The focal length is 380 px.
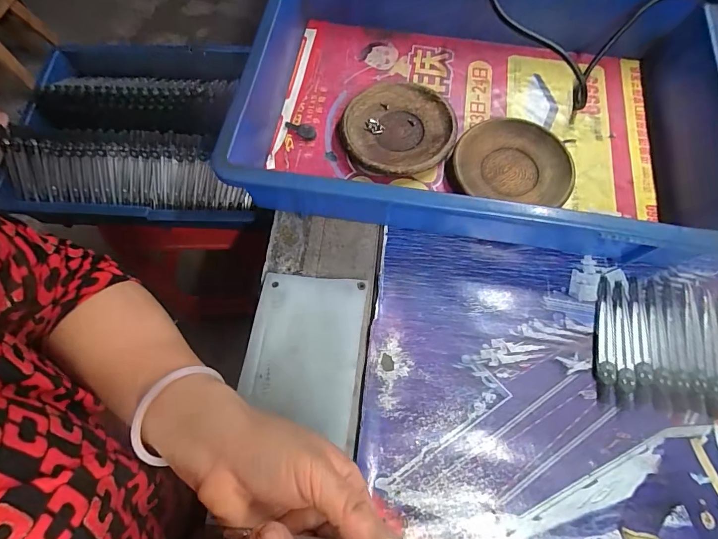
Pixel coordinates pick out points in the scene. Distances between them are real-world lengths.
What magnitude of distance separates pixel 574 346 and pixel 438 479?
0.535 ft

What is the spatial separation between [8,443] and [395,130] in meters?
0.38

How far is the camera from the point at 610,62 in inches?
17.10

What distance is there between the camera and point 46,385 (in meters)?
0.23

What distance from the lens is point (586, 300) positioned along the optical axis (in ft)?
1.15

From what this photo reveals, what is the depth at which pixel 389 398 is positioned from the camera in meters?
0.32

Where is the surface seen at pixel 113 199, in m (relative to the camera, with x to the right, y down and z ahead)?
(-0.331, -0.094, 0.518)

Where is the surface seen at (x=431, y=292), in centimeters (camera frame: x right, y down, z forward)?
(6.7, 2.1, 35.3)

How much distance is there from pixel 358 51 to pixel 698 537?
1.774 feet

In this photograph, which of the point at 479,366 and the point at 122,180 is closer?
the point at 479,366

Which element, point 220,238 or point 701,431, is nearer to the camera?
point 701,431

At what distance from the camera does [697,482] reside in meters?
0.30

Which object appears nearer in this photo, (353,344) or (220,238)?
(353,344)

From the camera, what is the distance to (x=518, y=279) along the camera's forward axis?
0.36 m

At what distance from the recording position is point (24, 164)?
1.617ft

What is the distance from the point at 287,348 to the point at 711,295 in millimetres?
383

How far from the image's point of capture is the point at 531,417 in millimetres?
315

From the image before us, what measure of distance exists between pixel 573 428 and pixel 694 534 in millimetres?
104

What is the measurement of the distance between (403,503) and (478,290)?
187mm

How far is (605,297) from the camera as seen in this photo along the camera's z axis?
1.146 feet

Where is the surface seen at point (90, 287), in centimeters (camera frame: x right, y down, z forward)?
(-20.5, 1.4, 29.3)

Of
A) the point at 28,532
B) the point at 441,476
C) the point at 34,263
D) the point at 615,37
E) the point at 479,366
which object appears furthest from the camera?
the point at 615,37

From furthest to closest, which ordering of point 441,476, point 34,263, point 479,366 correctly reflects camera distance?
1. point 479,366
2. point 441,476
3. point 34,263
